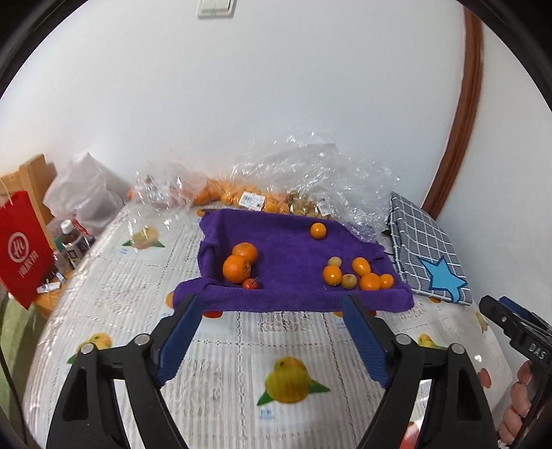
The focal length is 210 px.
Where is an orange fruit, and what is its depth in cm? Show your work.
Pixel: (236, 267)
Endpoints: (222, 267), (250, 270)
Size in pixels = √((250 − 222)² + (270 − 267)²) = 28 px
True size ≈ 4.1 cm
Distance from the camera = focal length × true size / size in pixels = 210 × 4.1 / 28 = 30.7 cm
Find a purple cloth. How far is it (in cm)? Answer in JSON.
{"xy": [290, 264], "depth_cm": 37.0}
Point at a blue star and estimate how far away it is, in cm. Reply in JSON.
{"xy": [441, 278], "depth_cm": 37.5}
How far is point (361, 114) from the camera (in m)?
0.47
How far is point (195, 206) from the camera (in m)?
0.48
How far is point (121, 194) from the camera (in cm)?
55.3
